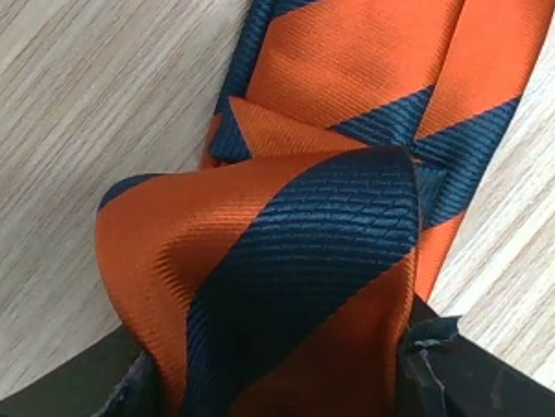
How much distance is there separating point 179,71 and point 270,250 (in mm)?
58

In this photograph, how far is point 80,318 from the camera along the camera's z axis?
0.493 feet

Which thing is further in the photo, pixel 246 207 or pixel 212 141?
pixel 212 141

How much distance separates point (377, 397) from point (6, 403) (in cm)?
5.3

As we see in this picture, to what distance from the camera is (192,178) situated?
0.359ft

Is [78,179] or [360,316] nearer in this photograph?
[360,316]

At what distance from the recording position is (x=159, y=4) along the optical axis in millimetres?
142

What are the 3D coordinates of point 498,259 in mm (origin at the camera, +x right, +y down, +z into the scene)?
(49, 11, 159)

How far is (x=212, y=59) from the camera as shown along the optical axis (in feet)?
0.476

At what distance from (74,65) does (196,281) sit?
0.062 m

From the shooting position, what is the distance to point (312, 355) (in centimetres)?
10.7

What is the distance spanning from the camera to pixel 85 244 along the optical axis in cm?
14.8

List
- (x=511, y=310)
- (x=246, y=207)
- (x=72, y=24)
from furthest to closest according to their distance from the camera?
(x=511, y=310) → (x=72, y=24) → (x=246, y=207)

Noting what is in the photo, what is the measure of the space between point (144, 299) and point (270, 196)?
0.074 feet

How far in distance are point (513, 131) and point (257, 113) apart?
5.7 centimetres

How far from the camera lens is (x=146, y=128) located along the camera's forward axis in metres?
0.146

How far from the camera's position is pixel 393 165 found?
108 millimetres

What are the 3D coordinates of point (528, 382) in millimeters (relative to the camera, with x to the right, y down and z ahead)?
(31, 22, 89)

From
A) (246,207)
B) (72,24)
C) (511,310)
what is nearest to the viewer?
(246,207)

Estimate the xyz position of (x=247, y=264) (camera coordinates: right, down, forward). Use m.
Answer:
(-0.004, 0.008, 0.102)

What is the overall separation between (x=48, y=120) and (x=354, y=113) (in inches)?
2.37

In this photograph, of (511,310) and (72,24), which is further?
(511,310)

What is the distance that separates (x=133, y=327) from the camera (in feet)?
0.338
